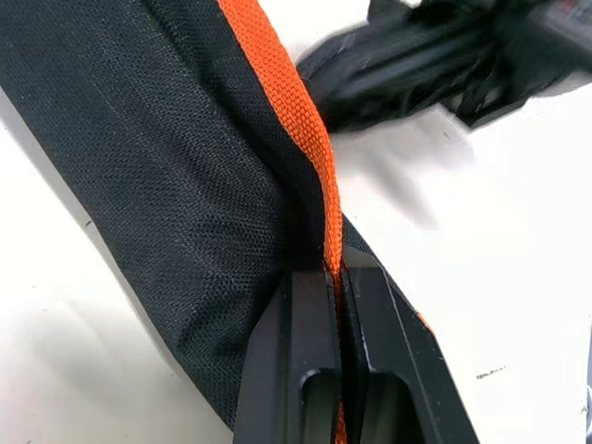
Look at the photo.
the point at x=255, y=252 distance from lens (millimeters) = 91
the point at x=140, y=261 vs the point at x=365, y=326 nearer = point at x=365, y=326
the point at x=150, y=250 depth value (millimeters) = 87
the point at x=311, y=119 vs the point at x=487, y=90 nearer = point at x=311, y=119
